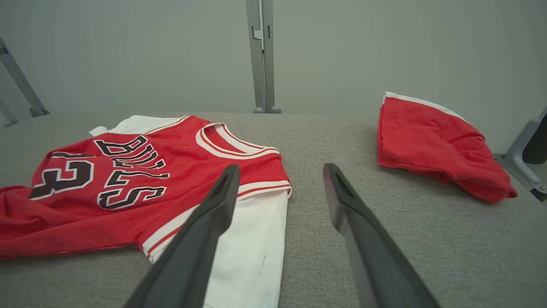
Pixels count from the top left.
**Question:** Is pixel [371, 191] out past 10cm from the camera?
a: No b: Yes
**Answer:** b

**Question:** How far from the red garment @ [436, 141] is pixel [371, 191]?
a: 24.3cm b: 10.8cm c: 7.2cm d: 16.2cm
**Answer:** b

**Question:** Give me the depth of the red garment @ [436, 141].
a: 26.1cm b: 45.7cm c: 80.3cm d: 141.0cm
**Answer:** a

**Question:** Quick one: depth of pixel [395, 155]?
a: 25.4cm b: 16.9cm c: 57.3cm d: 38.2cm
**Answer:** a

